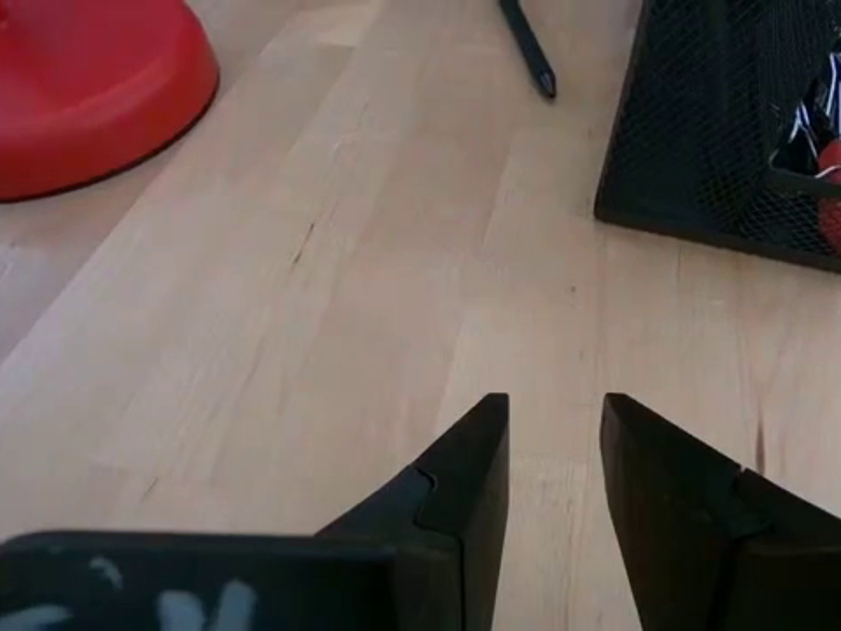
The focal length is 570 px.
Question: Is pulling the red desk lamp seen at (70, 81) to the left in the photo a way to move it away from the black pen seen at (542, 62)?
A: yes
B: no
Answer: A

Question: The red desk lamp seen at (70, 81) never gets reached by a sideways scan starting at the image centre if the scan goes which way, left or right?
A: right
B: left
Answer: A

